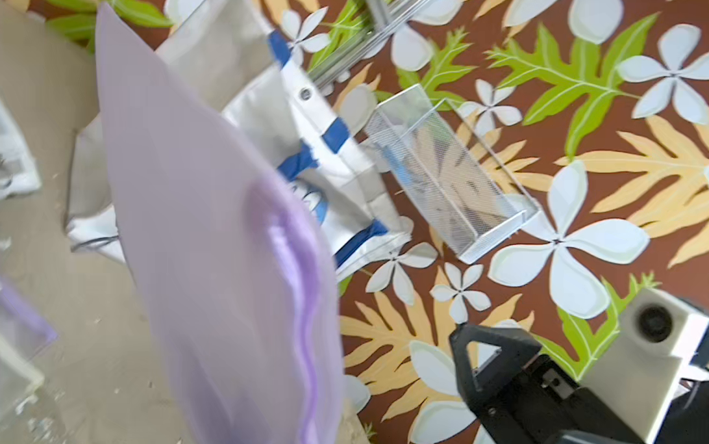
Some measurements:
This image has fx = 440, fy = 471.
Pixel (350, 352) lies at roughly 32.5 in from the camera.
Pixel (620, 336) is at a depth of 11.6 in.
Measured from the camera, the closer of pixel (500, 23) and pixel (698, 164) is pixel (698, 164).
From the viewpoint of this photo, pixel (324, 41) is 34.0 in away.
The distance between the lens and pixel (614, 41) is 30.2 in.
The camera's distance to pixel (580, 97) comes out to 30.3 in.
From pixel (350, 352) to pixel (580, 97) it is 22.4 in.
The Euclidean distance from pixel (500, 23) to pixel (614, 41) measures 7.2 in.
